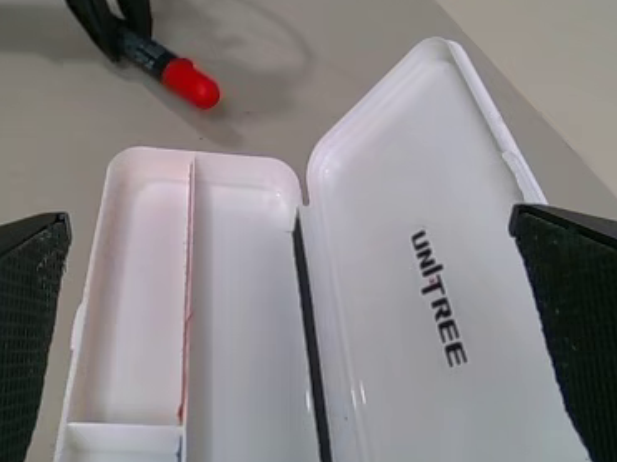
Question: Now find how far pixel (459, 250) is from pixel (49, 100). (Unit: cm) Format: JSON
Answer: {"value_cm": 23.5}

Question: What's the z-distance of pixel (295, 304) from the camera? (Unit: cm) Format: JSON
Answer: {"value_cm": 27.0}

Question: What's the z-distance of pixel (90, 30) from the camera? (Unit: cm) Format: JSON
Answer: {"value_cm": 34.4}

Question: Of pixel (275, 289) and pixel (459, 250), which sits deeper in the scene? Format: JSON
Answer: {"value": "pixel (275, 289)"}

Question: Am I right that pixel (321, 434) is closer to the camera than pixel (49, 100), or not? Format: JSON
Answer: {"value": true}

Question: Guess how far pixel (325, 447) is from the lens. (Unit: cm) Format: JSON
Answer: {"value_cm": 22.5}

Question: Work out how far pixel (325, 447) is from pixel (275, 289). (Unit: cm) Format: JSON
Answer: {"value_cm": 7.1}

